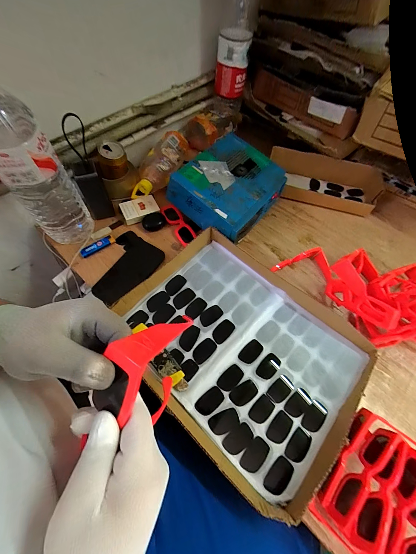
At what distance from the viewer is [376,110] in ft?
1.717

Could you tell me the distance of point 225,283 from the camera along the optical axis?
0.504m

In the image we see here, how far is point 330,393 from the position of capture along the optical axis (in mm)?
407

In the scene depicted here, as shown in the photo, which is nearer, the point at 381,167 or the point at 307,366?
the point at 307,366

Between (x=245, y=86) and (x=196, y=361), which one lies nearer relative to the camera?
(x=196, y=361)

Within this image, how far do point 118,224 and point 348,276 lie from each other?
1.777 ft

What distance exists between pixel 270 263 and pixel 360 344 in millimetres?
243

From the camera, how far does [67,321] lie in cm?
19.9

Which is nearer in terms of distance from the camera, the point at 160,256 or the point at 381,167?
the point at 160,256

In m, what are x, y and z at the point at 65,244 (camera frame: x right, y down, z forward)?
(-0.338, -0.078, 0.549)

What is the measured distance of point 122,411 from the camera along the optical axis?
0.615 feet

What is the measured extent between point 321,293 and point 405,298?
14.9 cm

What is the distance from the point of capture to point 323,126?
0.664m

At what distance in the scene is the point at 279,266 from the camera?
51.8 cm

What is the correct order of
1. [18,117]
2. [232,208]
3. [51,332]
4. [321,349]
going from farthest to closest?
[232,208]
[321,349]
[18,117]
[51,332]

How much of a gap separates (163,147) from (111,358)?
0.564m

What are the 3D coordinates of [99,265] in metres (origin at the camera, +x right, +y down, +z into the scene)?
(-0.255, -0.026, 0.547)

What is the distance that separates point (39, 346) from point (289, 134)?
2.652 feet

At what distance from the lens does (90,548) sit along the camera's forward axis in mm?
146

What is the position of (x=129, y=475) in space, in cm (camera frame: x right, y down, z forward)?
(-5.6, 14.3, 16.7)

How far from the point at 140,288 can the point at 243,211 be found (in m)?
0.271

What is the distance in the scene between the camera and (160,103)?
0.625 m

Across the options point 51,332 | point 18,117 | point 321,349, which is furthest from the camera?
point 321,349
